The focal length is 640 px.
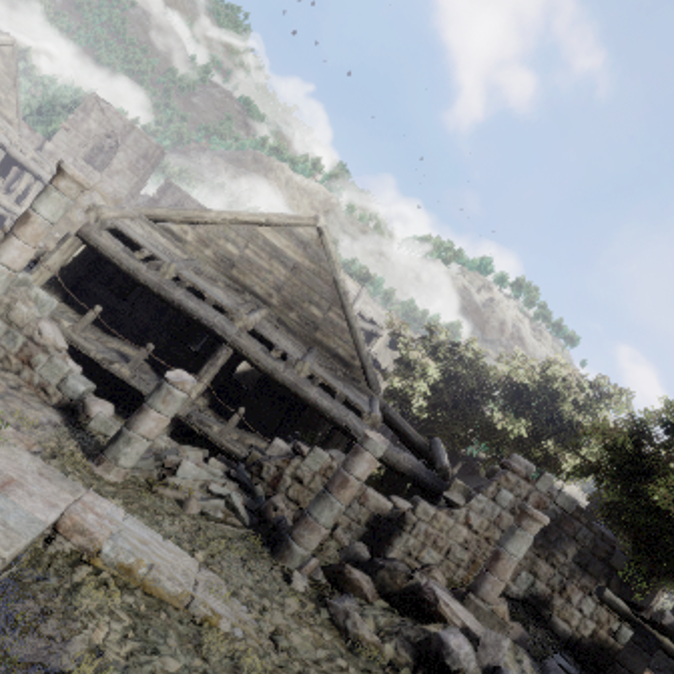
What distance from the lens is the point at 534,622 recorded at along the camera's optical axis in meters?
13.8

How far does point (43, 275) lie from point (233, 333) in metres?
4.67

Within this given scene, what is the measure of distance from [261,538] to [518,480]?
20.8ft

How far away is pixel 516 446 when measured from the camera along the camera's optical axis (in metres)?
28.5

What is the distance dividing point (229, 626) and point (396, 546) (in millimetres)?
6702

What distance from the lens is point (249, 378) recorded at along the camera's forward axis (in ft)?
107

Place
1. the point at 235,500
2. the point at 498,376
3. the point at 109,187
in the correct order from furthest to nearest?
the point at 109,187
the point at 498,376
the point at 235,500

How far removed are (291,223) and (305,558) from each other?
10.4 meters

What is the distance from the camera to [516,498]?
14661 millimetres

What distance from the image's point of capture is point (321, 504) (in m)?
11.3

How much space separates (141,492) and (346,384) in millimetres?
7953

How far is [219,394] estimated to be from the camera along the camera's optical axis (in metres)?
18.3

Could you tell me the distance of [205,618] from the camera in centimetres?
809

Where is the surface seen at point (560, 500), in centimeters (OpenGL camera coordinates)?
(532, -389, -1474)

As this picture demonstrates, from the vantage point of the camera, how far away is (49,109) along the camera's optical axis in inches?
2164

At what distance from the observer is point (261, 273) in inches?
741

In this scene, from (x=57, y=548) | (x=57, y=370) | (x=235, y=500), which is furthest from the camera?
(x=57, y=370)

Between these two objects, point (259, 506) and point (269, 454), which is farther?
point (269, 454)

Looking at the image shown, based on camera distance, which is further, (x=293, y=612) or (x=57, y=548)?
(x=293, y=612)

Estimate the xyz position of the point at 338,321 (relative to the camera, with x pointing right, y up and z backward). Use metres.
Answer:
(0.09, 0.40, -18.84)

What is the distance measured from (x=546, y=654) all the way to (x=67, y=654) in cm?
906

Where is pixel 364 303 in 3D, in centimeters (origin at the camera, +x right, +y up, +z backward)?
(182, 197, -3995)

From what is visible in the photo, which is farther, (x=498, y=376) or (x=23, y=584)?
(x=498, y=376)
